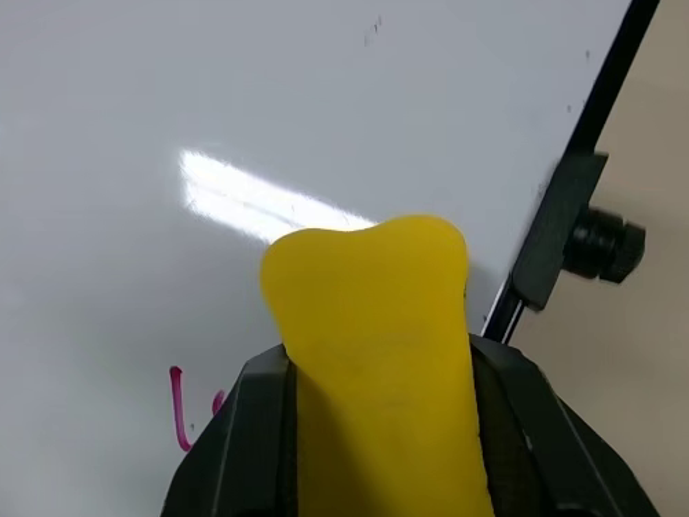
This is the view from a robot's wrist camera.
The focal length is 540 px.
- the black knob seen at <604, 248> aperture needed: 0.016 meters
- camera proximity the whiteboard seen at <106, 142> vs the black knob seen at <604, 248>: The black knob
